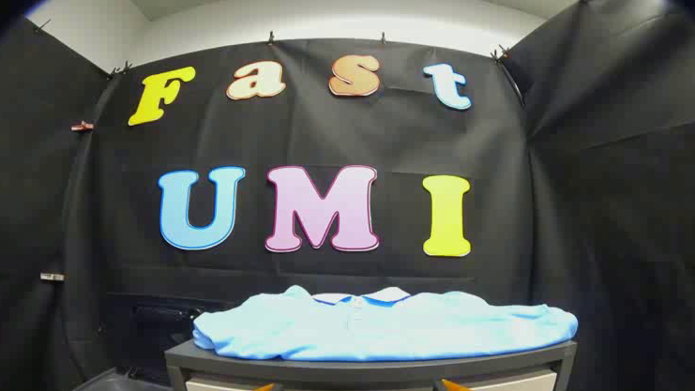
whats closer to the camera the spot at 385,159 or the spot at 502,71

the spot at 385,159

Is distance camera to the spot at 606,342 smaller than 26 centimetres? Reply YES or NO.

NO

For my depth test, please say which of the spot at 250,104 and the spot at 602,144 is the farther object.

the spot at 250,104

what is distance of the spot at 485,212 to the camera
I need it in cm.

~68.7 centimetres

How far would I have to move to get from the spot at 250,104 to the spot at 332,159 in a straight line (cm)?

~31.6 centimetres

How far is the spot at 606,342 to the spot at 385,159 (cm)?

~77.0 centimetres

Is the spot at 332,159 nearer than 94 centimetres to the camera or not? Reply YES or NO.

YES

I want to know how far the spot at 485,212 is from the spot at 602,144. I need it in cm.

~39.7 centimetres

